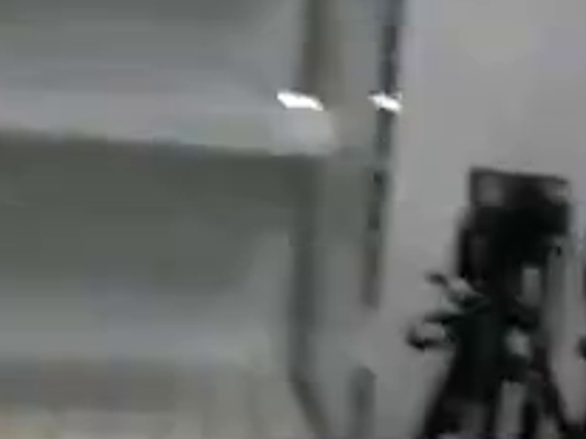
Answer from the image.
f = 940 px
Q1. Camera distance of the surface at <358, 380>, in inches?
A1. Around 36.7 in.

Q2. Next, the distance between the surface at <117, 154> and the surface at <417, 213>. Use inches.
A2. Approximately 20.5 in.

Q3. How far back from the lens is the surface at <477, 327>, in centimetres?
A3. About 120.3 cm.

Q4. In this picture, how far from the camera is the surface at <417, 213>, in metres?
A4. 1.592 m or so.

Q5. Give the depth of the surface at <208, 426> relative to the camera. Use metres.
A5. Its depth is about 1.103 m.

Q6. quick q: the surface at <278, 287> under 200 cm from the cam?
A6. yep

